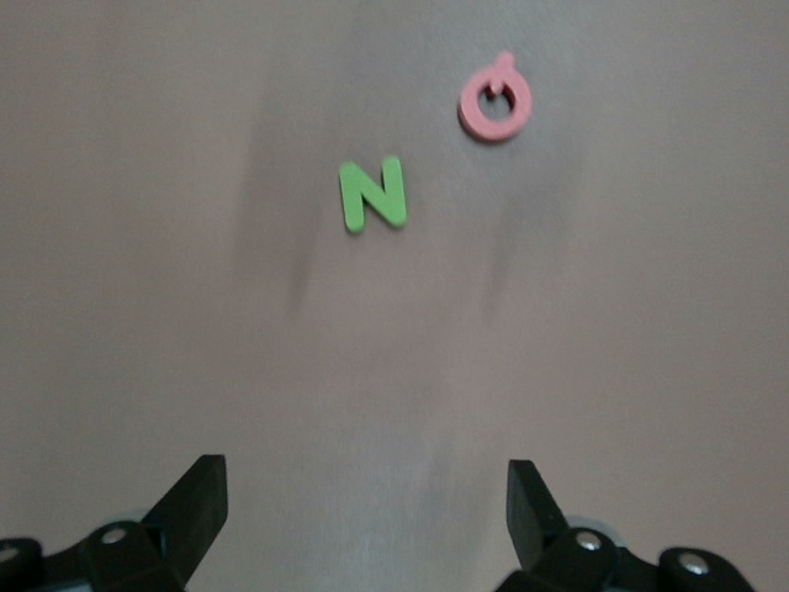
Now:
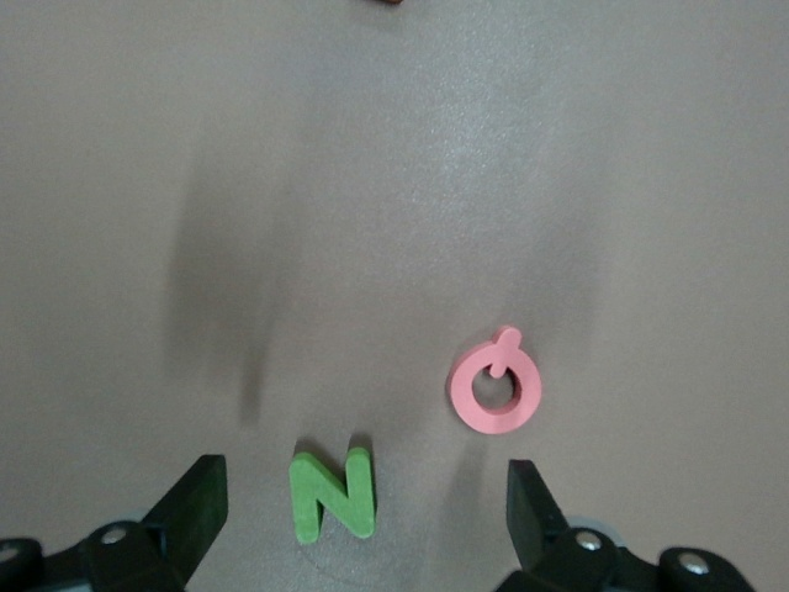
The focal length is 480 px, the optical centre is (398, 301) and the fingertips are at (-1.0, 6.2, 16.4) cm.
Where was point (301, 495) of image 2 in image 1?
[349, 188]
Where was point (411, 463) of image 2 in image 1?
[433, 159]
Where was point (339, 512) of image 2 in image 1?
[379, 203]
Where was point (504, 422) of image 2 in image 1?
[506, 128]
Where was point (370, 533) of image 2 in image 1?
[403, 218]
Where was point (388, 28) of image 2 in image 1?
out of view
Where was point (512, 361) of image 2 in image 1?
[507, 79]
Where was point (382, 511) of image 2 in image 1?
[412, 197]
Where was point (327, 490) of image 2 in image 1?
[368, 185]
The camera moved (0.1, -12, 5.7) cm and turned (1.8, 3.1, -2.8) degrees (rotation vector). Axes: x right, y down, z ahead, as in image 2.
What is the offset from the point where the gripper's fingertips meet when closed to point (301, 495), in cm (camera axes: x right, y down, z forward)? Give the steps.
Match in image 1: (349, 188)
Lens distortion: small
Corrected for the turn = (349, 188) rotated by (-1.8, -3.1, 2.8) degrees = (328, 200)
Disparity in y = 200 - 495 = -295 px
Pixels from centre = 200 - 301 = -101 px
Depth = (focal length · move down - pixels from centre · move ahead) / disparity = (480 · (-12) - (-101) · 5.7) / (-295) = (-5760 - (-575.7)) / (-295) = -5184.3 / (-295) = 17.6 cm
Right of the camera = (x - centre x) · depth / focal length = (301 - 398) · 17.6 / 480 = -3.6 cm
Down from the camera = (y - centre y) · depth / focal length = (495 - 301) · 17.6 / 480 = 7.1 cm
Offset = (right, down, depth) - fingertips = (-3.6, 7.1, 17.6) - (-1.0, 6.2, 16.4) = (-2.6, 0.9, 1.2) cm
Between the fingers? maybe
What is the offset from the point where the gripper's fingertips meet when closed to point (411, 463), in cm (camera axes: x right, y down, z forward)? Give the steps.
Match in image 1: (433, 159)
Lens distortion: small
Corrected for the turn = (433, 159) rotated by (-1.8, -3.1, 2.8) degrees = (413, 177)
Disparity in y = 177 - 463 = -286 px
Pixels from centre = 177 - 301 = -124 px
Depth = (focal length · move down - pixels from centre · move ahead) / disparity = (480 · (-12) - (-124) · 5.7) / (-286) = (-5760 - (-706.8)) / (-286) = -5053.2 / (-286) = 17.7 cm
Right of the camera = (x - centre x) · depth / focal length = (411 - 398) · 17.7 / 480 = 0.5 cm
Down from the camera = (y - centre y) · depth / focal length = (463 - 301) · 17.7 / 480 = 6.0 cm
Offset = (right, down, depth) - fingertips = (0.5, 6.0, 17.7) - (-1.0, 6.2, 16.4) = (1.5, -0.2, 1.3) cm
Between the fingers? maybe
